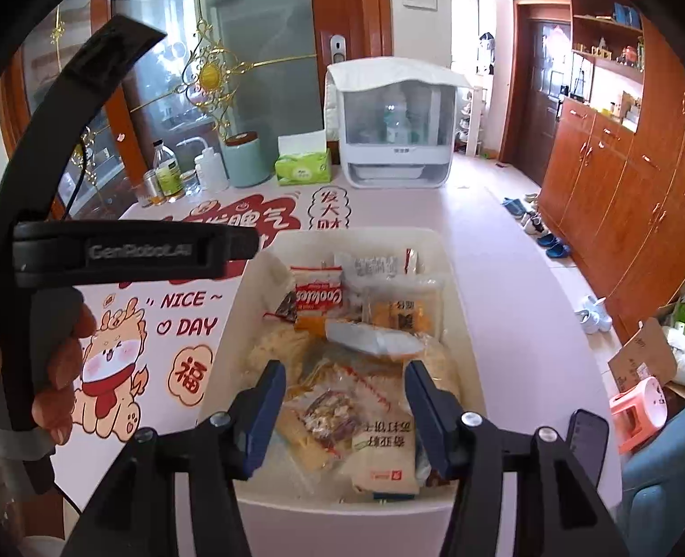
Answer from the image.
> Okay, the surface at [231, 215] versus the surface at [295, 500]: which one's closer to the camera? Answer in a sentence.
The surface at [295, 500] is closest.
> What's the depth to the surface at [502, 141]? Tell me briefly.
245.1cm, roughly.
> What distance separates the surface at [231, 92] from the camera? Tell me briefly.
56.9cm.
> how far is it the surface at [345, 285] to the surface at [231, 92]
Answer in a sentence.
It comes to 63.9cm.
